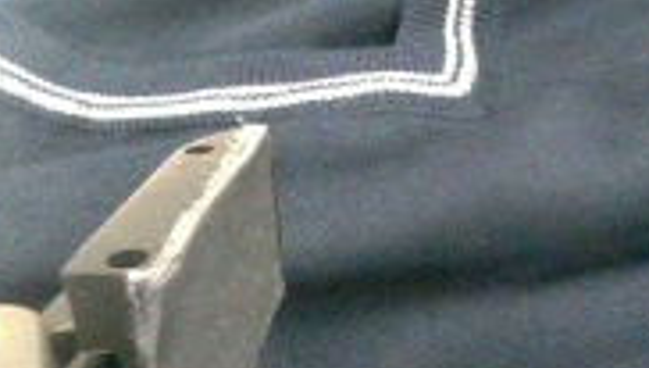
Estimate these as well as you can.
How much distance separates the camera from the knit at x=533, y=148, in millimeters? Somewhere near 211 mm.
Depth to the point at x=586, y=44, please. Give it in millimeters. About 248 mm.
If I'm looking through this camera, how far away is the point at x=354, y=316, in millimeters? 200 mm from the camera.
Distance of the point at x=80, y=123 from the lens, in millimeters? Roughly 241 mm.
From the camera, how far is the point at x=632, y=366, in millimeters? Roughly 193 mm.
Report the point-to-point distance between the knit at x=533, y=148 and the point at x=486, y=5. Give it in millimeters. About 57 mm.
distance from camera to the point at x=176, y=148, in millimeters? The camera is 220 mm from the point at x=176, y=148.
